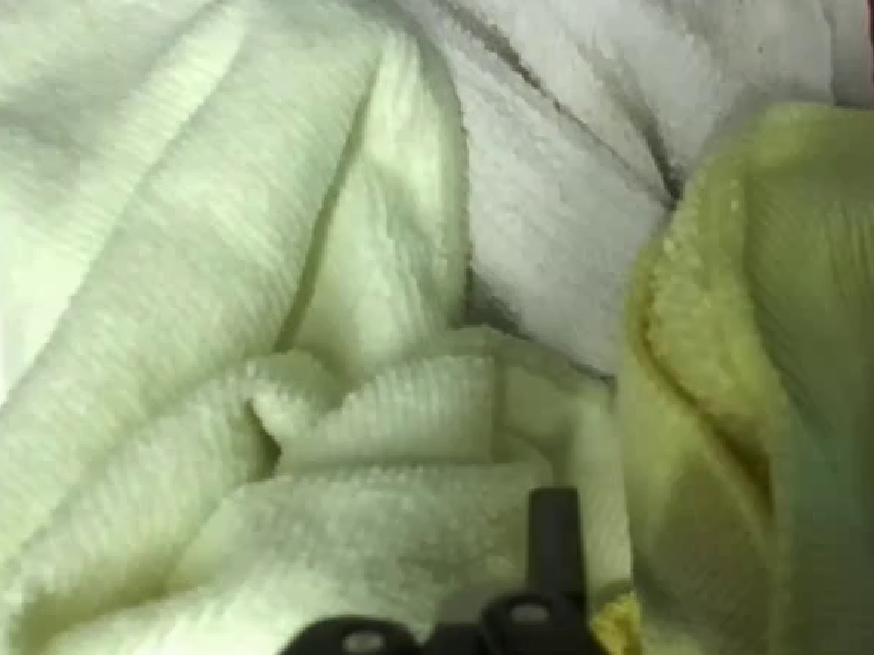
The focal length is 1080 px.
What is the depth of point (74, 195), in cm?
20.0
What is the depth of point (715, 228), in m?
0.15
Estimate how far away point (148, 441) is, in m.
0.17
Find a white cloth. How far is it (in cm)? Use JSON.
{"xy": [624, 37], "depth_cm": 19.0}
